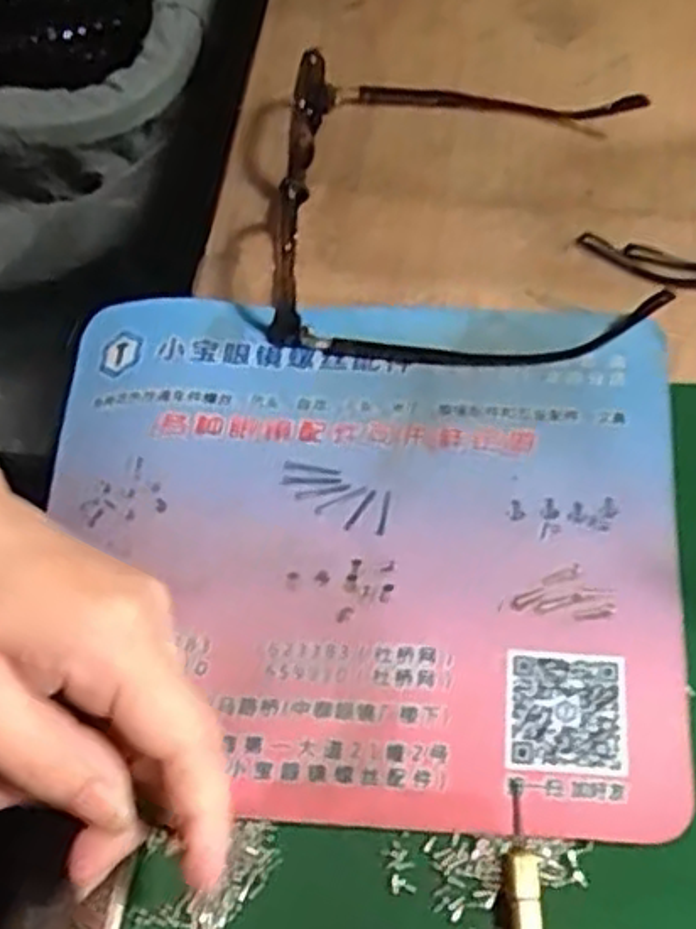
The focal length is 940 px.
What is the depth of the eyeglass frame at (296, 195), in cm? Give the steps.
Edges: (272, 293), (673, 293)
True size ≈ 16.8 cm
Apparent size = 673 - 272 = 401 px
Depth = focal length · true size / apparent size = 940 · 16.8 / 401 = 39.4 cm
